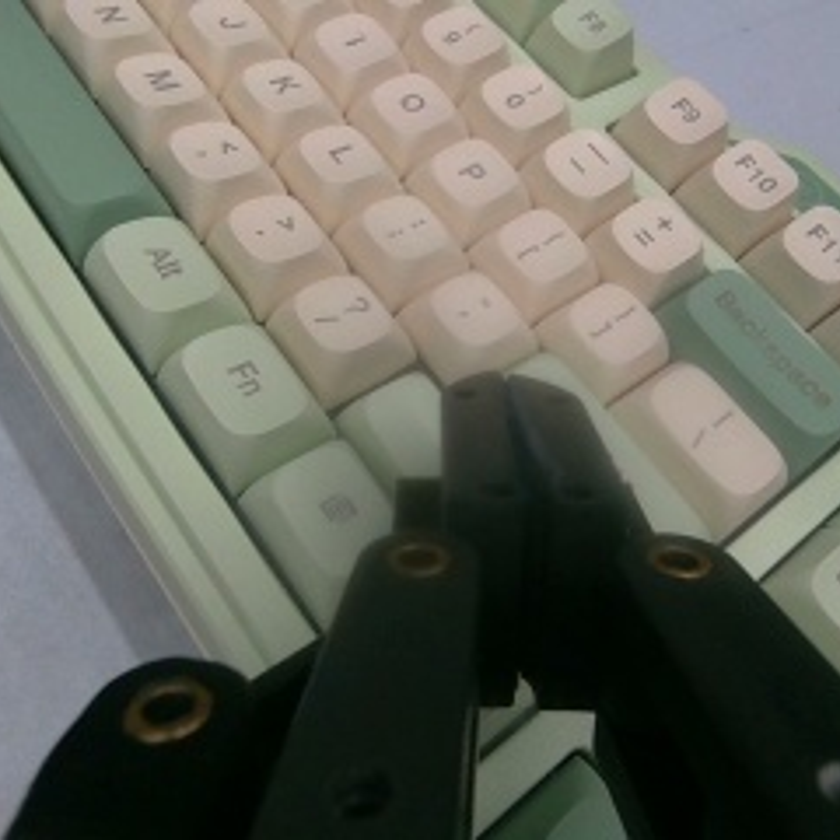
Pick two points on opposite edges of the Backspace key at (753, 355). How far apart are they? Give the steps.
Actual size ≈ 3.5 cm
Edge pixels: (696, 285), (831, 451)
Apparent size = √((831 − 696)² + (451 − 285)²) = 214 px
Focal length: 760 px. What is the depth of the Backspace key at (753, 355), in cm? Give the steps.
Depth = focal length × actual size ÷ apparent size = 760 × 3.5 ÷ 214 = 12.4 cm
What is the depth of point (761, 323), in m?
0.129
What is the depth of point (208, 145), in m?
0.127
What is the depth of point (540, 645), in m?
0.077
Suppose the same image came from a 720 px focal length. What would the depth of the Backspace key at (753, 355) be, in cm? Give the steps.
Depth = focal length × actual size ÷ apparent size = 720 × 3.5 ÷ 214 = 11.8 cm
